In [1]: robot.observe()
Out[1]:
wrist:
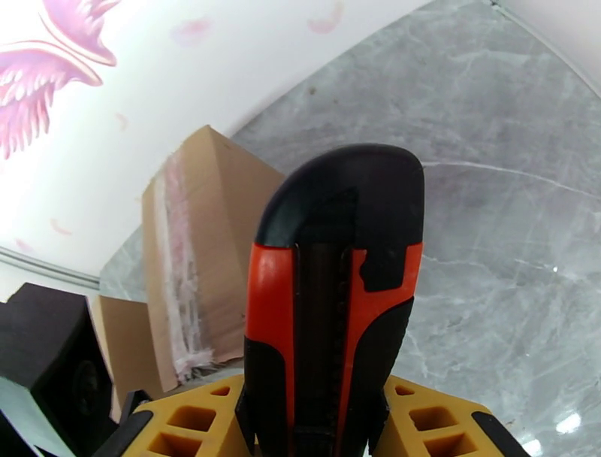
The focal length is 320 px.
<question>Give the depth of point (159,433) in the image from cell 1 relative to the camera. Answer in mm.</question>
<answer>53</answer>
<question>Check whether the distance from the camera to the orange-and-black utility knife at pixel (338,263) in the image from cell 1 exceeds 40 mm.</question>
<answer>Yes.</answer>
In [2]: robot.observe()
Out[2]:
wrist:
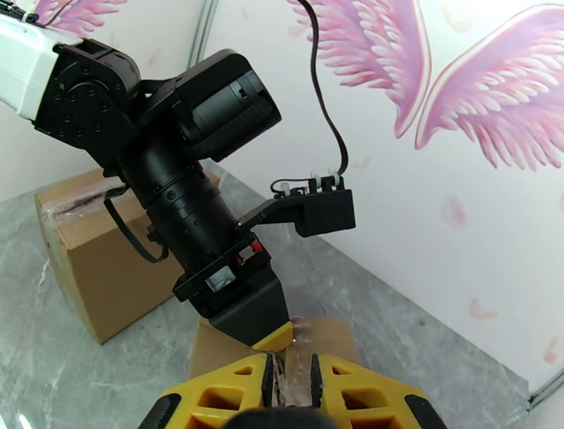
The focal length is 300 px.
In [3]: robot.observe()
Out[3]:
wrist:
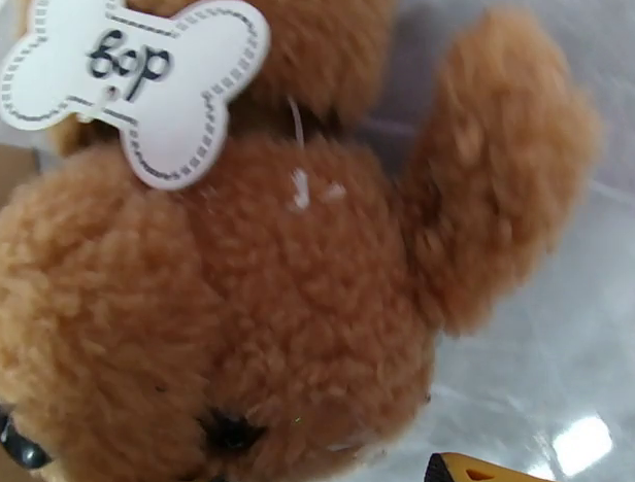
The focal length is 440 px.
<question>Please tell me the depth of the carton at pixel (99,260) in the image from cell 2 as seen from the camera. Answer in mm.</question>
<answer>251</answer>
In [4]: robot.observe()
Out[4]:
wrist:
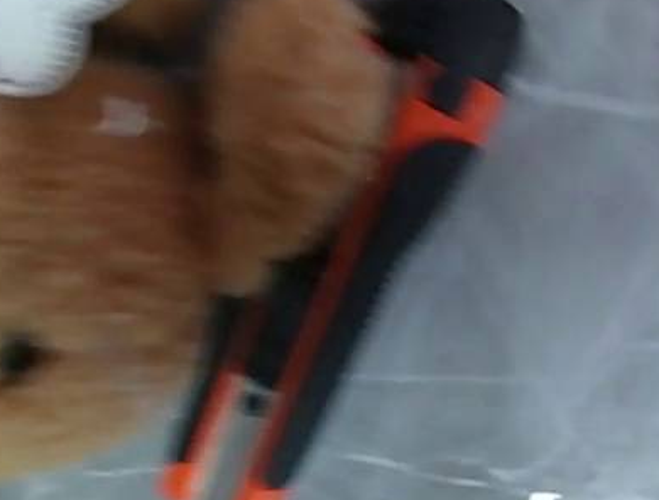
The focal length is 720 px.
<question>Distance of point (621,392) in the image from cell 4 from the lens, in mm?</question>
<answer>150</answer>
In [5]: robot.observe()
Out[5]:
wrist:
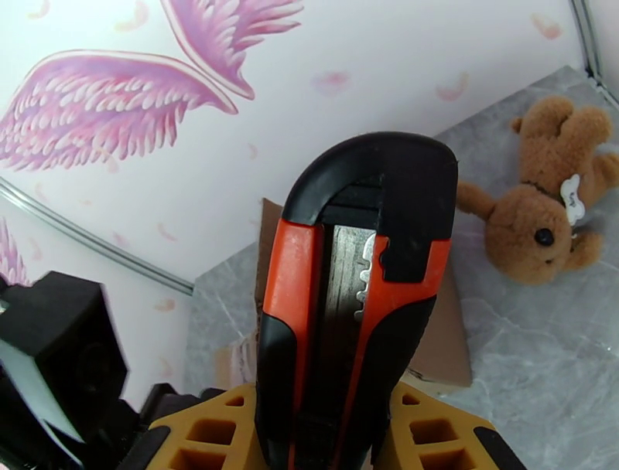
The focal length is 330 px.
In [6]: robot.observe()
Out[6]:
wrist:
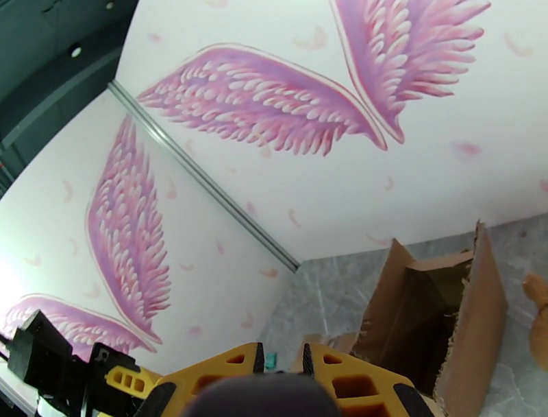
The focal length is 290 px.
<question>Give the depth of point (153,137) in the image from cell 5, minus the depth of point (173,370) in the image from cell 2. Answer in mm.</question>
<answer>227</answer>
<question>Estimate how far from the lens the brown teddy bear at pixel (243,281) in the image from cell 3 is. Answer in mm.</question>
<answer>69</answer>
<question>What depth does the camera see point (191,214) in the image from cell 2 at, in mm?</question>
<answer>188</answer>
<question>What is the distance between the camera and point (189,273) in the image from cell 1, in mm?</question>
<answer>244</answer>
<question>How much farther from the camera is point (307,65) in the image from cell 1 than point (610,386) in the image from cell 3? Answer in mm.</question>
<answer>342</answer>
